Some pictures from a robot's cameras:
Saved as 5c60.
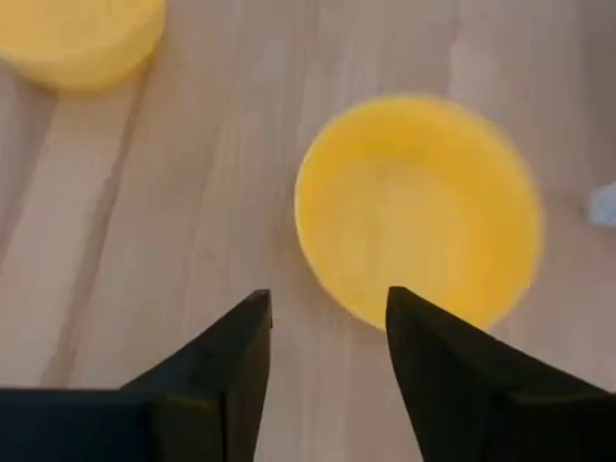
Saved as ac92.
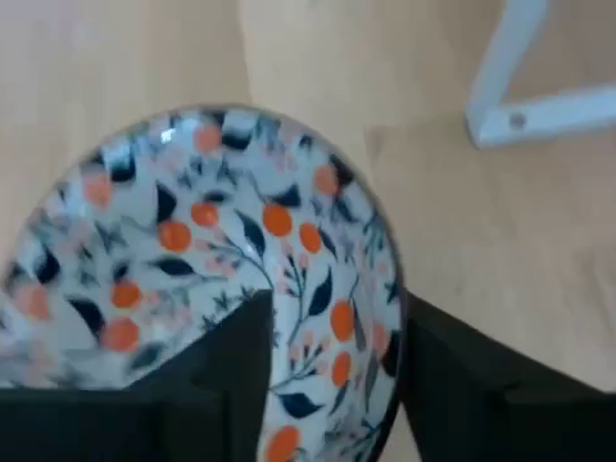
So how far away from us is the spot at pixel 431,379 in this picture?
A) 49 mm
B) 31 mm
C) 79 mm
C
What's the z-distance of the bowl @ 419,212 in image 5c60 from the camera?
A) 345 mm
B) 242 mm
B
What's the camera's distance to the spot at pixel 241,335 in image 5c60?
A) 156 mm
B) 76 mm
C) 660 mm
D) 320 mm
B
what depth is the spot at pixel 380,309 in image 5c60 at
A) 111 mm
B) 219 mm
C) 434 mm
B
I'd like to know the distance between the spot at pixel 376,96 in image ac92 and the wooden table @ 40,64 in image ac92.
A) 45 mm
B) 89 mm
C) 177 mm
C
